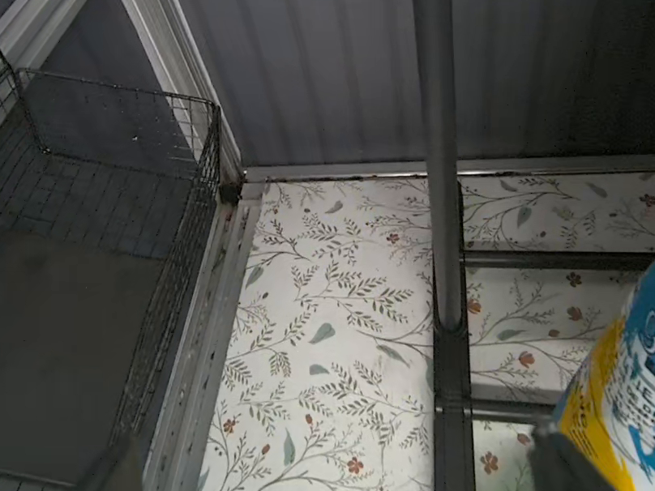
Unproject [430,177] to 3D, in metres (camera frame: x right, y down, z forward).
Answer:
(0.076, -0.049, 0.400)

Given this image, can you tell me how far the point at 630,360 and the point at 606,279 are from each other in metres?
0.402

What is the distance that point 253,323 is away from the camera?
66.3 cm

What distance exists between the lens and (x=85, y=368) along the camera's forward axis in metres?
0.344

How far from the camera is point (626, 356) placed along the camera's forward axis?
0.256 metres

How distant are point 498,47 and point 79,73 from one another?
451mm

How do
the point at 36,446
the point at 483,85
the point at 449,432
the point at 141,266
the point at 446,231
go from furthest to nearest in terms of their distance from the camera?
the point at 483,85, the point at 449,432, the point at 446,231, the point at 141,266, the point at 36,446

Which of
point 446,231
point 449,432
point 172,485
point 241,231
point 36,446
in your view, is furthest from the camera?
point 241,231

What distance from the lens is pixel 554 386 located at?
0.568 m

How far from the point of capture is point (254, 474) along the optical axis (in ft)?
1.890

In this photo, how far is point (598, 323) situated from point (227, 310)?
16.42 inches

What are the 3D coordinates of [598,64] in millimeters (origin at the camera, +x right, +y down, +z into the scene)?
(317, -199, 609)

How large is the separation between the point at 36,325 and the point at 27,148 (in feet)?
0.472

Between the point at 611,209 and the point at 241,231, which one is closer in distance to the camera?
the point at 611,209

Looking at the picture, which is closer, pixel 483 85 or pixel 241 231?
pixel 483 85

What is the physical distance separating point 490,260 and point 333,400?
0.221 meters

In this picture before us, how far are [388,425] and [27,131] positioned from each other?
1.362 feet

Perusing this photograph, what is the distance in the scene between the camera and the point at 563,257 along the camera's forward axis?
1.981ft

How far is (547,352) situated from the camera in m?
0.587

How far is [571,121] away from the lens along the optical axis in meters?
0.686

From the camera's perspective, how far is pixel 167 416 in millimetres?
636

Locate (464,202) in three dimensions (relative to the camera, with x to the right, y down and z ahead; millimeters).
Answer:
(177, -56, 699)

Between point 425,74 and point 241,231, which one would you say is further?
point 241,231
